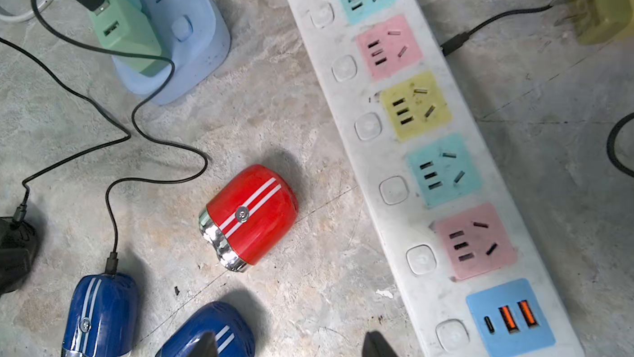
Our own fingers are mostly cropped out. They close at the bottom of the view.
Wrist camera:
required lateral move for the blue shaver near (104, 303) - Left
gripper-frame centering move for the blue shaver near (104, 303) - 146 millimetres left, 105 millimetres down
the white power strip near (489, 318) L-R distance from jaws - 116 millimetres right
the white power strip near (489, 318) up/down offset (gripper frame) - 57 millimetres down
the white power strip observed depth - 173 millimetres
